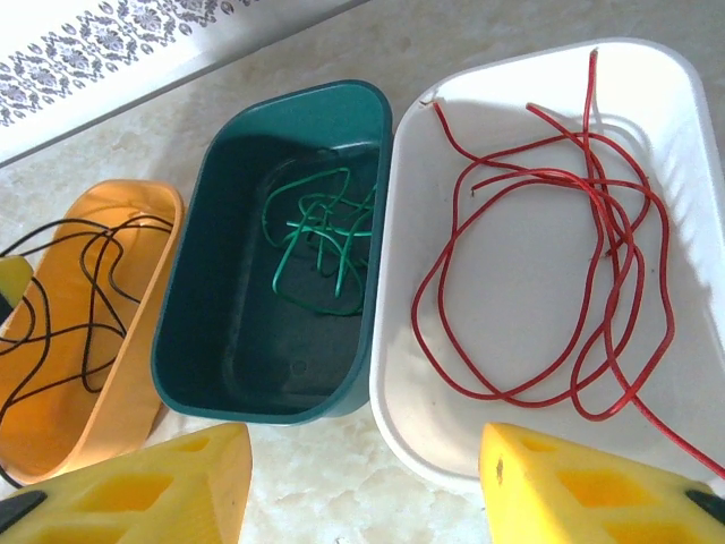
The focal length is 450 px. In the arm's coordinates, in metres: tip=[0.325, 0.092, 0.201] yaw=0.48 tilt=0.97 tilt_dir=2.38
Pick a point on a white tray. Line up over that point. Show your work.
White tray: at (519, 265)
Going straight down, the gripper lands at: (506, 471)
Gap right in the picture ≈ 0.025 m
Gap up in the picture ≈ 0.121 m
Picture right, in the arm's axes = (cos(yaw), sin(yaw)) = (cos(0.48), sin(0.48)) = (0.887, 0.462)
Picture up, in the arm's axes = (-sin(yaw), cos(yaw)) = (-0.462, 0.887)
Move = gap right × picture right + gap up × picture up = 0.025 × (0.887, 0.462) + 0.121 × (-0.462, 0.887) = (-0.034, 0.119) m
New position = tip + move = (0.325, 0.092) + (-0.034, 0.119) = (0.291, 0.211) m
Length of the move = √((-0.034)² + 0.119²) = 0.124 m
Lined up to begin with (within 0.02 m)? 0.124 ≥ 0.02, so no
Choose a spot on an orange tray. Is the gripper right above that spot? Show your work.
Orange tray: at (64, 430)
Going straight down, the gripper lands at: (506, 471)
Gap right in the picture ≈ -0.373 m
Gap up in the picture ≈ 0.039 m
Picture right, in the arm's axes = (cos(yaw), sin(yaw)) = (cos(0.48), sin(0.48)) = (0.887, 0.462)
Picture up, in the arm's axes = (-sin(yaw), cos(yaw)) = (-0.462, 0.887)
Move = gap right × picture right + gap up × picture up = -0.373 × (0.887, 0.462) + 0.039 × (-0.462, 0.887) = (-0.349, -0.138) m
New position = tip + move = (0.325, 0.092) + (-0.349, -0.138) = (-0.024, -0.046) m
Length of the move = √((-0.349)² + (-0.138)²) = 0.375 m
Lined up (within 0.02 m)? 0.375 ≥ 0.02, so no
